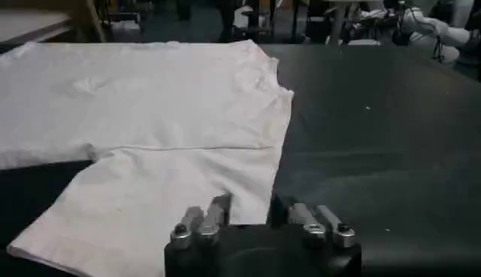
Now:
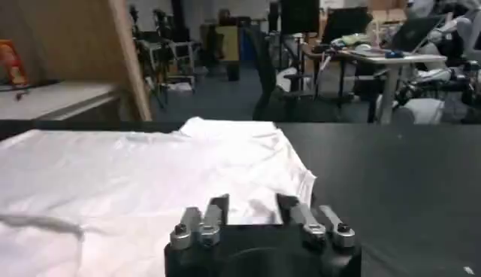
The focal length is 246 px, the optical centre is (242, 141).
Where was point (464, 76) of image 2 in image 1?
[394, 14]
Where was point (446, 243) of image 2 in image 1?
[360, 97]
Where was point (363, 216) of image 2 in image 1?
[316, 89]
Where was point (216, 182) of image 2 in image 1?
[215, 77]
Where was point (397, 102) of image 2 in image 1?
[342, 41]
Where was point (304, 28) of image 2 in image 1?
out of view
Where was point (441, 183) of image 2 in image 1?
[363, 74]
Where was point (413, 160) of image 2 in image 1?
[348, 63]
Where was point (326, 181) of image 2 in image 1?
[292, 75]
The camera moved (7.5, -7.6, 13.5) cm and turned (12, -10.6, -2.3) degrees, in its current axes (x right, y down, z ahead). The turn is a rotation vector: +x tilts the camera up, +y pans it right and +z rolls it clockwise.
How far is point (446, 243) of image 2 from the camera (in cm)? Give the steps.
In image 1: (360, 97)
Lens distortion: small
Without the rotation = (360, 97) rotated by (-12, 10.6, 2.3) degrees = (421, 153)
Shift in y = 153 - 243 = -90 px
Pixels from centre = 153 - 141 = 12 px
Depth = (focal length * move down - pixels from centre * move ahead) / shift = (246 * (-7.6) - 12 * 13.5) / (-90) = (-1869.6 - 162) / (-90) = -2031.6 / (-90) = 22.6 cm
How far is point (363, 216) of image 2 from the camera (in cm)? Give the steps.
In image 1: (316, 89)
Lens distortion: small
Without the rotation = (316, 89) rotated by (-12, 10.6, 2.3) degrees = (368, 144)
Shift in y = 144 - 216 = -72 px
Pixels from centre = 144 - 141 = 3 px
Depth = (focal length * move down - pixels from centre * move ahead) / shift = (246 * (-7.6) - 3 * 13.5) / (-72) = (-1869.6 - 40.5) / (-72) = -1910.1 / (-72) = 26.5 cm
